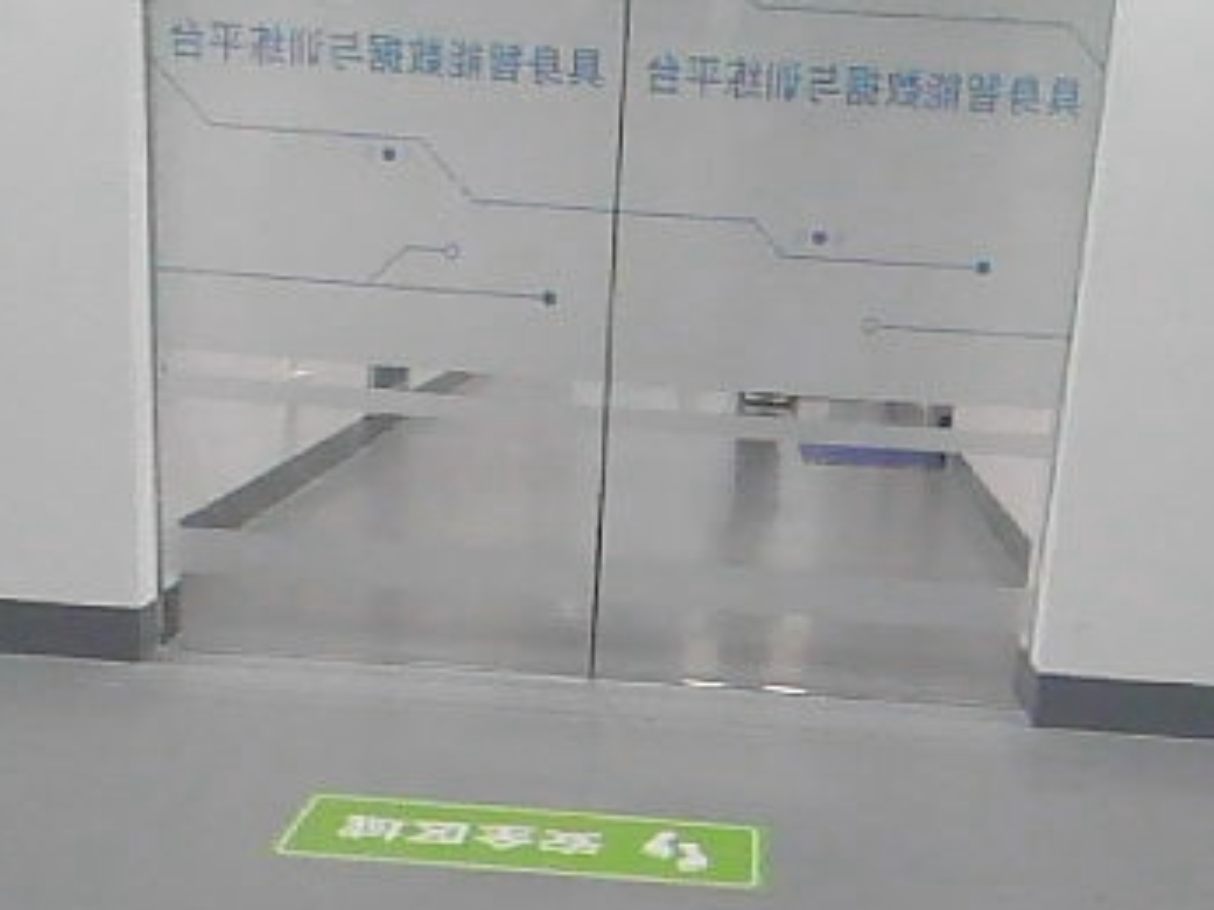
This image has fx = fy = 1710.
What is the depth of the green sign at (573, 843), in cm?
276.5
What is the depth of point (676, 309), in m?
3.443
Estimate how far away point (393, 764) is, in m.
3.081
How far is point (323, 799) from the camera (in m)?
2.903
